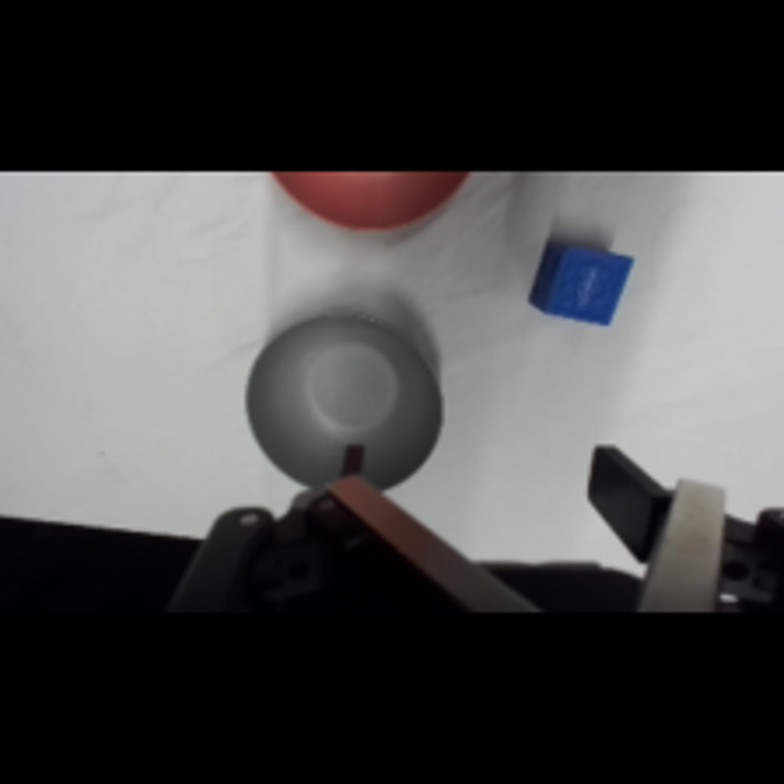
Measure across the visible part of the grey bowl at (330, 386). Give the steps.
Real size ≈ 17.2 cm
Opposite edges: (249, 396), (441, 406)
Apparent size = √((441 - 249)² + (406 - 396)²) = 192 px
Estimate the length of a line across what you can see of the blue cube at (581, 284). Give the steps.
Real size ≈ 5.0 cm
Opposite edges: (575, 315), (588, 250)
Apparent size = √((588 - 575)² + (315 - 250)²) = 66 px
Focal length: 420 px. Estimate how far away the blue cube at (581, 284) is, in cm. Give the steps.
Distance = focal length · real size / apparent size = 420 · 5.0 / 66 = 31.8 cm
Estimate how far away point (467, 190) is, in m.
0.356
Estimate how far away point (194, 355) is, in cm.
41.7
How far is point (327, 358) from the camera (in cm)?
41.0
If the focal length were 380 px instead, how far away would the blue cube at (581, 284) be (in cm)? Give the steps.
Distance = focal length · real size / apparent size = 380 · 5.0 / 66 = 28.8 cm
